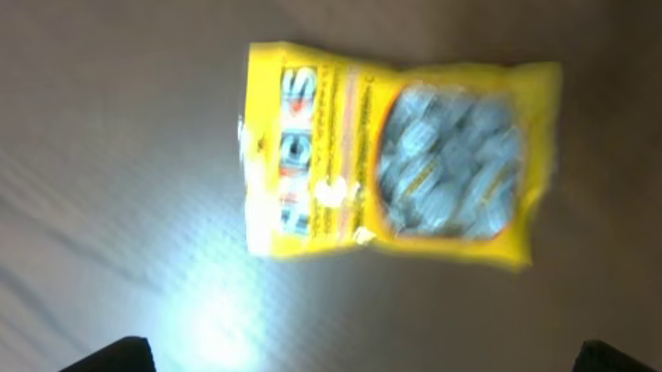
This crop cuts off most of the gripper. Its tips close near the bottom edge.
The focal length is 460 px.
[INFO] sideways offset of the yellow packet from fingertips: right by 2.1 centimetres
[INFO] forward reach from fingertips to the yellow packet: 15.3 centimetres
